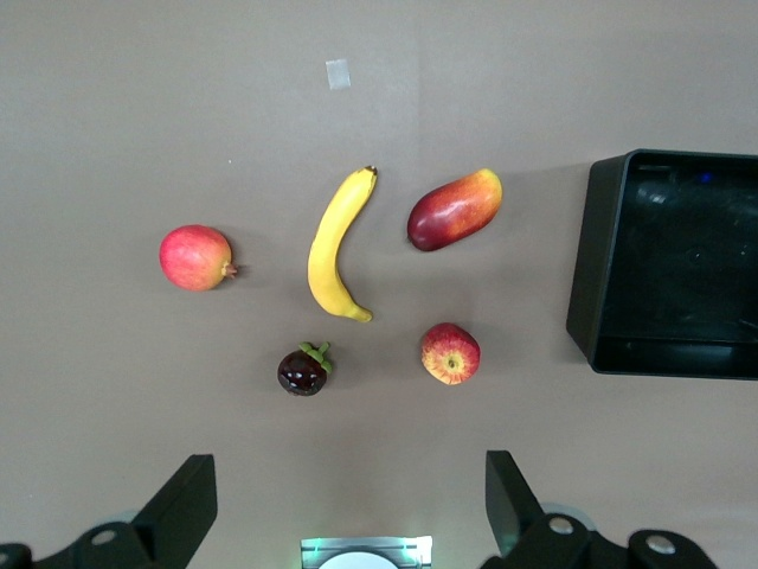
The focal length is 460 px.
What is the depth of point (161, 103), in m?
0.528
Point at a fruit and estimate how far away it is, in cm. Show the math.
Pixel: (462, 206)
Opposite edges: (408, 232), (501, 189)
Size in the image = sqrt((501 - 408)^2 + (232 - 189)^2) = 102 px
Actual size ≈ 11.5 cm
Distance = focal length * actual size / size in the image = 460 * 11.5 / 102 = 51.9 cm
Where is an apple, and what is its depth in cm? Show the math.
Pixel: (451, 352)
Opposite edges: (428, 331), (472, 375)
Size in the image = sqrt((472 - 428)^2 + (375 - 331)^2) = 62 px
Actual size ≈ 7.5 cm
Distance = focal length * actual size / size in the image = 460 * 7.5 / 62 = 55.6 cm
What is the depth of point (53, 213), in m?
0.561
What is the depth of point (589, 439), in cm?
64.1
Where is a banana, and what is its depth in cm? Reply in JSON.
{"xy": [353, 192], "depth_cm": 52.6}
